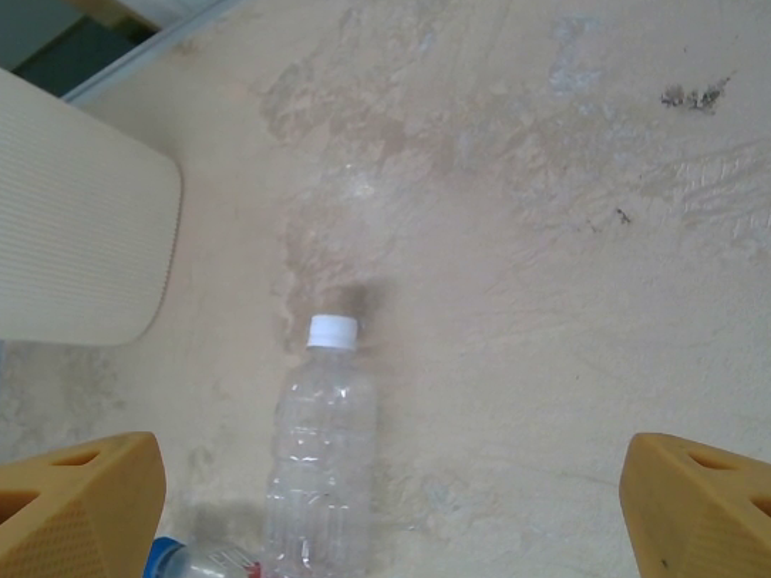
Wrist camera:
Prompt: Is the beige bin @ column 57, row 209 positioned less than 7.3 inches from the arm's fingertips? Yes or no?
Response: no

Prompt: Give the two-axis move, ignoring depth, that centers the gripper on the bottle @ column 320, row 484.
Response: 1.6 inches left and 7.5 inches down, then it's aligned.

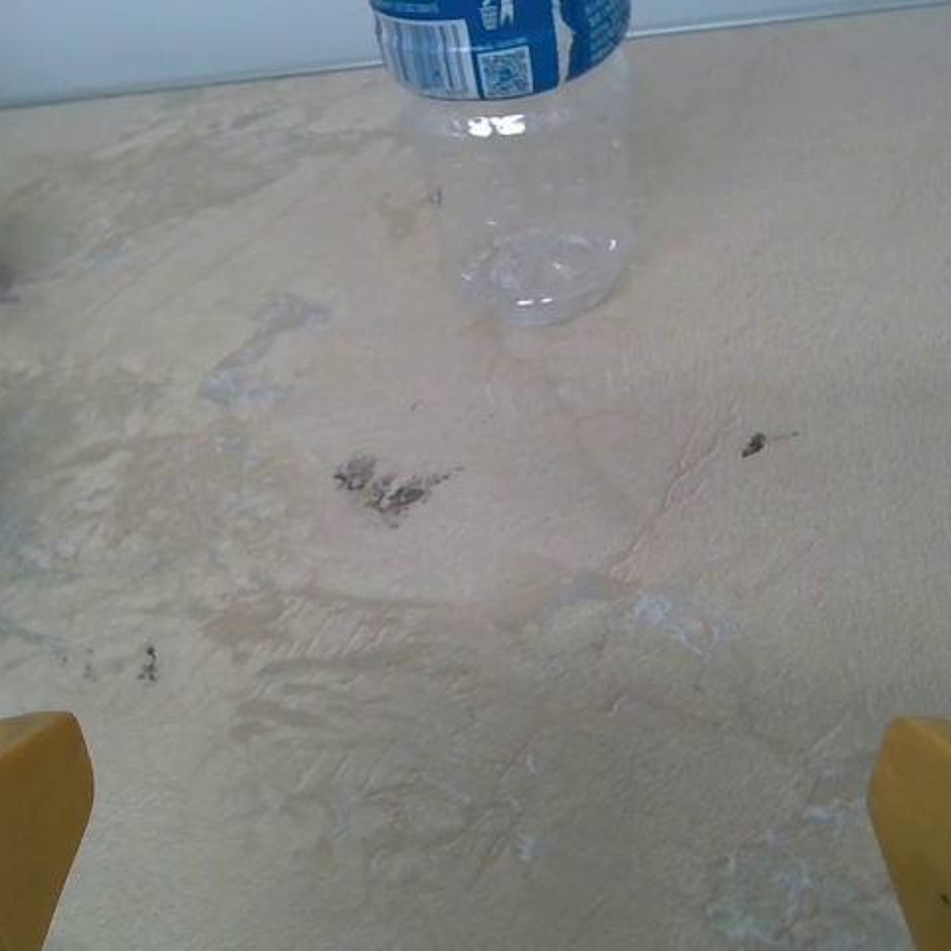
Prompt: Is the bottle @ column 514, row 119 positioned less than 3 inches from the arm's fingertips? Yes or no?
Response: no

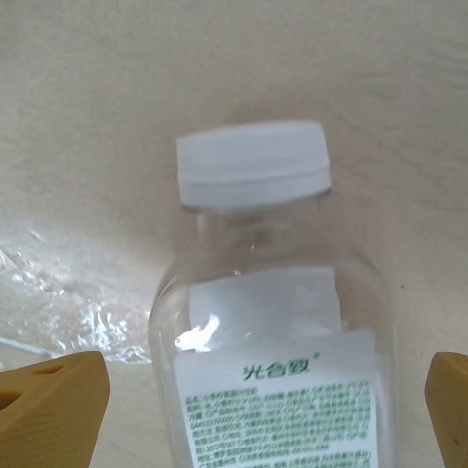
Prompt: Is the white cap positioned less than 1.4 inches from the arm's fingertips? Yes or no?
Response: no

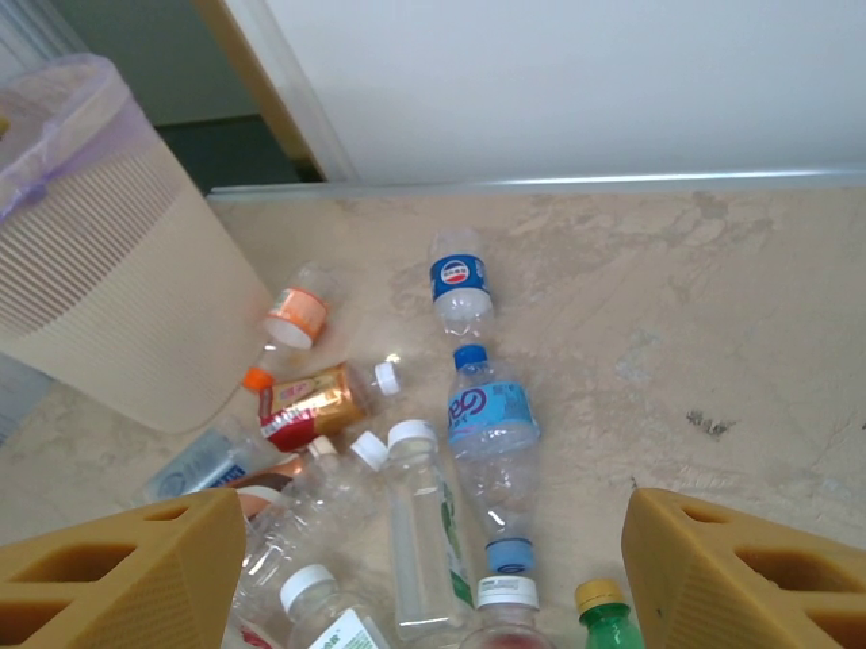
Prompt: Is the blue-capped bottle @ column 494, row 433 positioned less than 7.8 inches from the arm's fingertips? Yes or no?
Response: no

